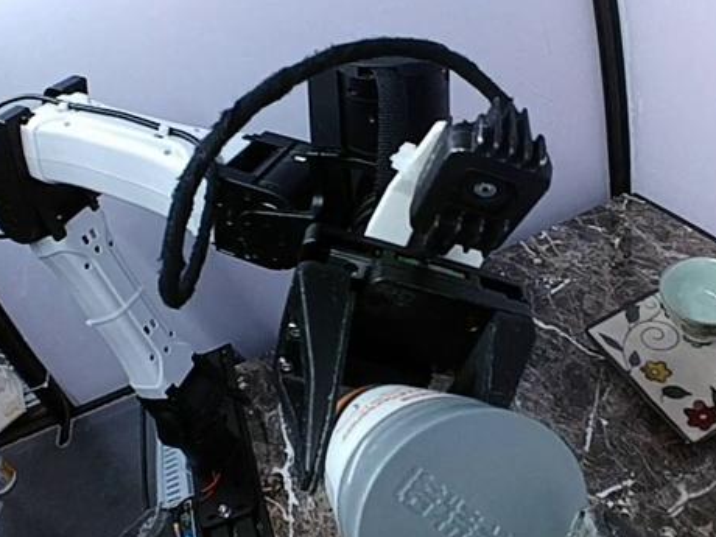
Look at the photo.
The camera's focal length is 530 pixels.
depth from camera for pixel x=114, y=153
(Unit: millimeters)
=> Approximately 330 millimeters.
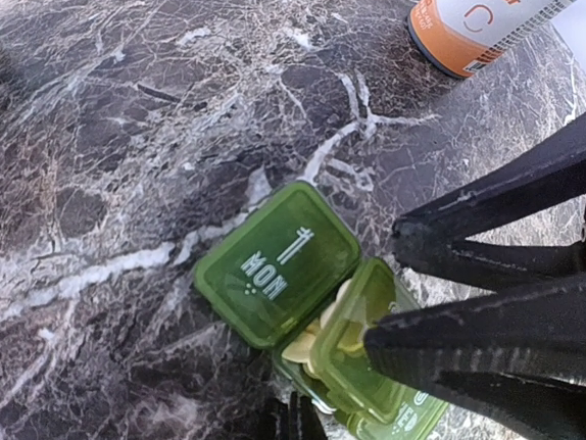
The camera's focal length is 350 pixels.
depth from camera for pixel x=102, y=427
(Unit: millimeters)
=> Approximately 81 millimeters.
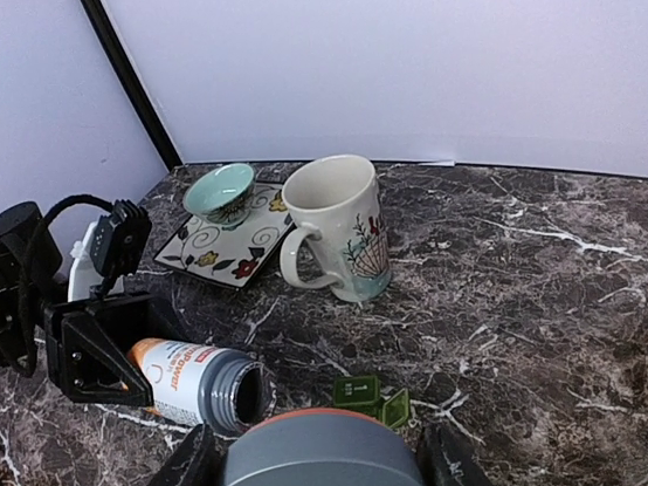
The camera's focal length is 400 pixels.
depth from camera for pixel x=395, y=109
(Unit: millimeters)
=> Approximately 592 millimeters.
